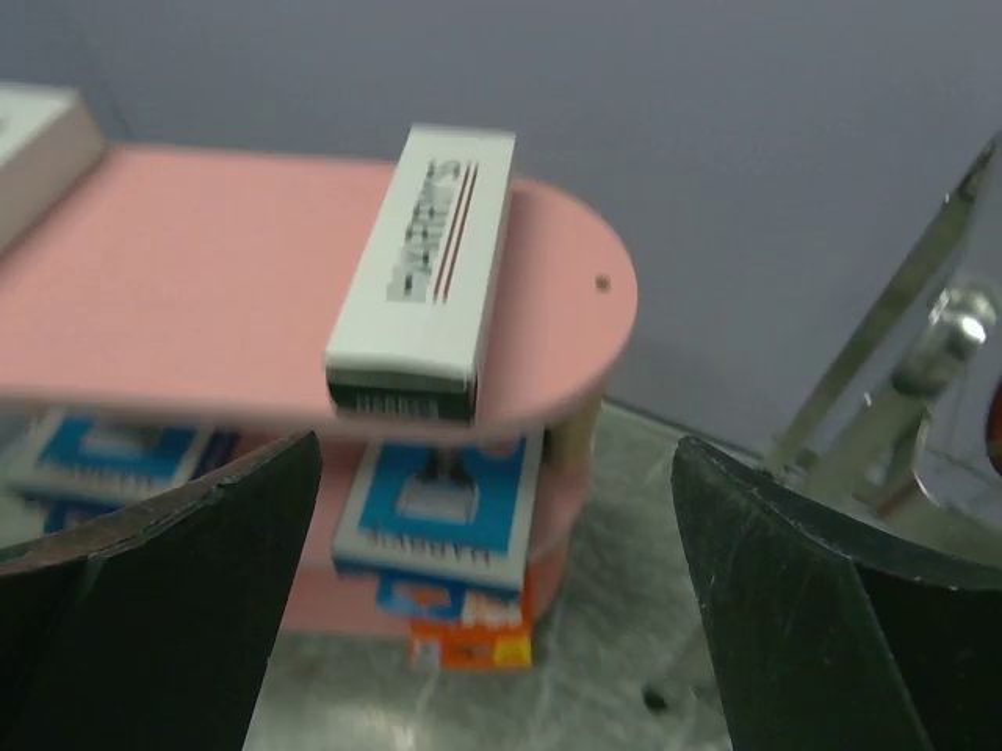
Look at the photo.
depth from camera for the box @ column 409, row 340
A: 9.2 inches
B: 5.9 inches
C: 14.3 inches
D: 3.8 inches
A
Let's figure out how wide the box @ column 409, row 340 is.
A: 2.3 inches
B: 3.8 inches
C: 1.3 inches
A
